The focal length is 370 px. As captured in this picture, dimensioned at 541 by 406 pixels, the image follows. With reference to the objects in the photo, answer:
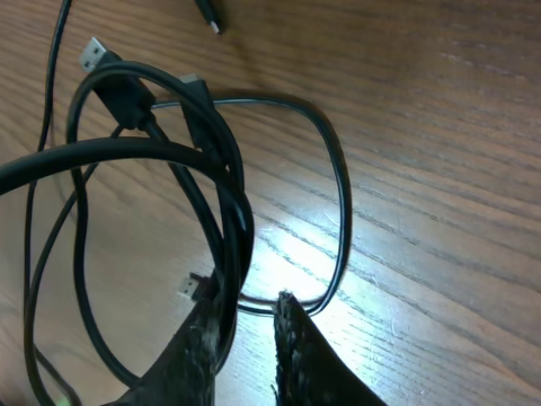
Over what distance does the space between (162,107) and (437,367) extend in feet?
0.724

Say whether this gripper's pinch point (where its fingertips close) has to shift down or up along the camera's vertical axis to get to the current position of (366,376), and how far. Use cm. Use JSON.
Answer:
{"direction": "down", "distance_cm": 7.0}

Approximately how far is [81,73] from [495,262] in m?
0.279

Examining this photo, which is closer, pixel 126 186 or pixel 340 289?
pixel 340 289

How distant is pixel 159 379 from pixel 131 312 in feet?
0.872

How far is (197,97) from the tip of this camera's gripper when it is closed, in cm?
7.1

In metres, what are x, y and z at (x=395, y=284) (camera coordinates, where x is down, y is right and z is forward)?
(0.044, 0.067, 0.204)

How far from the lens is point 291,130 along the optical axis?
0.203m

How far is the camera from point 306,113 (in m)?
0.196

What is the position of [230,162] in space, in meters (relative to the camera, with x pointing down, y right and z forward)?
(-0.013, -0.013, 0.117)

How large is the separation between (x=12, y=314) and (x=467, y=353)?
0.436 meters

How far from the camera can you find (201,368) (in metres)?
0.068

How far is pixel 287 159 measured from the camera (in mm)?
208

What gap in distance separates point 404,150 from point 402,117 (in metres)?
0.016

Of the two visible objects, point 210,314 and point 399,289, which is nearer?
point 210,314

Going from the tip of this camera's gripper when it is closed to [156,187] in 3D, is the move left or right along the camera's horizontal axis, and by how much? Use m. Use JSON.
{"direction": "left", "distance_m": 0.072}

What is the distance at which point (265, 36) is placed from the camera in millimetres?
194

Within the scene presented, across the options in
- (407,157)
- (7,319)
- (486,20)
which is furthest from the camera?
(7,319)

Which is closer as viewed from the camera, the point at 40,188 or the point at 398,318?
the point at 398,318

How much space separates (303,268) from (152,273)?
12.4cm

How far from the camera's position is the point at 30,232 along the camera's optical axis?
1.078ft

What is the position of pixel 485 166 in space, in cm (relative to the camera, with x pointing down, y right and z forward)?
(-1.7, 9.6, 17.3)

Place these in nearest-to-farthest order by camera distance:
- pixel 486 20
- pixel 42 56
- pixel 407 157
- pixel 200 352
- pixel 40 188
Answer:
pixel 200 352, pixel 486 20, pixel 407 157, pixel 42 56, pixel 40 188

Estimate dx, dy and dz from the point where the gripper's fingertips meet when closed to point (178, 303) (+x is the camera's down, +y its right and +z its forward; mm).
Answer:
(43, -61, 179)

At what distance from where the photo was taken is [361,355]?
8.83 inches

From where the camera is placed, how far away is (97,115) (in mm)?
256

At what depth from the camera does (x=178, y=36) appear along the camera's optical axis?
21.4 cm
